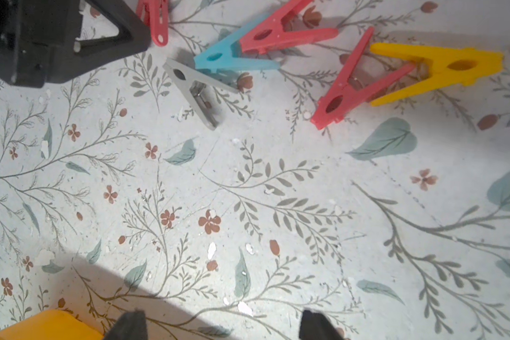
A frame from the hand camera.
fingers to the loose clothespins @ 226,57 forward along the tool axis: 14 centimeters
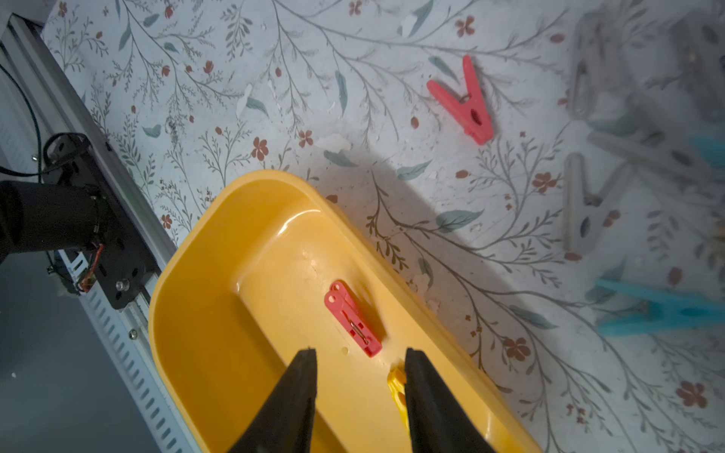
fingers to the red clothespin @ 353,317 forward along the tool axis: 8 centimeters
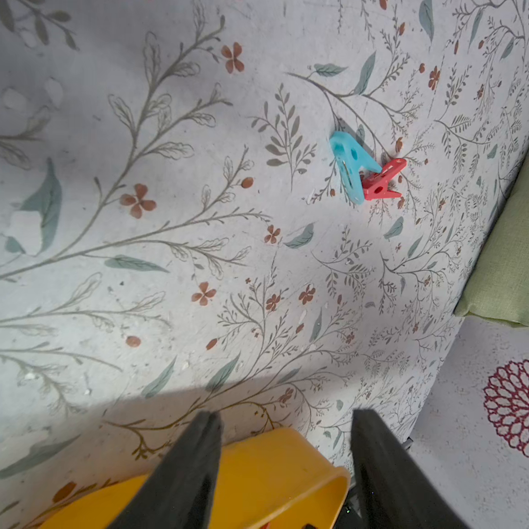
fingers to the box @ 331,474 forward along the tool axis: 7 centimeters
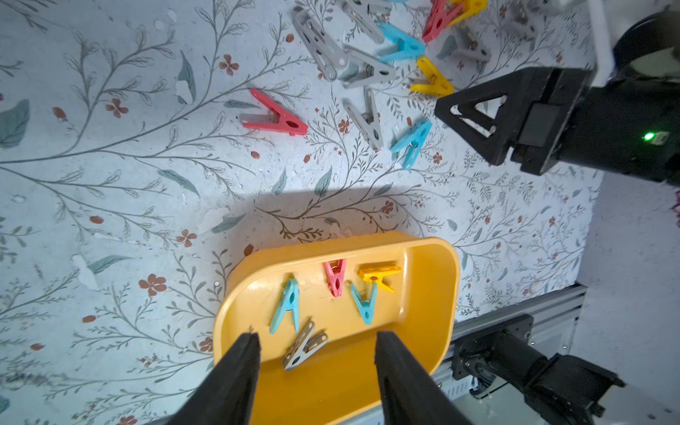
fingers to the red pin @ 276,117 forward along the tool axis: 16 centimeters
